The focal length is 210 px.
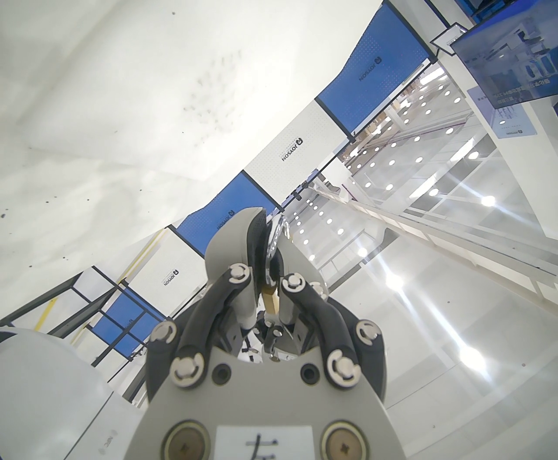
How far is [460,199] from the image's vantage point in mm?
5548

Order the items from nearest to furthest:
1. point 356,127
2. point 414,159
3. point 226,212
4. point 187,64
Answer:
point 187,64 < point 356,127 < point 226,212 < point 414,159

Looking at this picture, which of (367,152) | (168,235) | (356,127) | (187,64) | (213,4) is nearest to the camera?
(213,4)

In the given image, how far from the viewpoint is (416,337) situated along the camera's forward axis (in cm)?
614.2

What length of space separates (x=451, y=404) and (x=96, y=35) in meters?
8.62

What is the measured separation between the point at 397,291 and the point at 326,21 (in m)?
7.94

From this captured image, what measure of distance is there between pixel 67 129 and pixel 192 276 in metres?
4.59

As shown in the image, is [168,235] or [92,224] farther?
[168,235]

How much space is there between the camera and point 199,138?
0.22 m

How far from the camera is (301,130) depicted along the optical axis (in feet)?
9.97

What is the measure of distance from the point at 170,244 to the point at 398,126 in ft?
28.23

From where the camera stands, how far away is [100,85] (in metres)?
0.09

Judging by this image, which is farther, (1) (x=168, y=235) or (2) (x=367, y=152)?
(2) (x=367, y=152)

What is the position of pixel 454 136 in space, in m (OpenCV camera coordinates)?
(5.549, -2.920, 5.995)

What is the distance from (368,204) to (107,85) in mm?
8432

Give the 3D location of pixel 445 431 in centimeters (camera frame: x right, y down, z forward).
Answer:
(474.6, 545.3, 501.6)

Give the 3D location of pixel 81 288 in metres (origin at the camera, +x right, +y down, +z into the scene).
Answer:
(-2.485, 0.734, 2.583)

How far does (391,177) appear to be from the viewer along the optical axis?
7.42 metres

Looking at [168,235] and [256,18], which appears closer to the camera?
[256,18]

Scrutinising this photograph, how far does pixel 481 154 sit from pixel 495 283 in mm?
3458

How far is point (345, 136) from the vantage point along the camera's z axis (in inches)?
118.15

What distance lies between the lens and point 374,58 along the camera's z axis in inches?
105.76

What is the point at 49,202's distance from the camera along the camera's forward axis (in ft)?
0.42
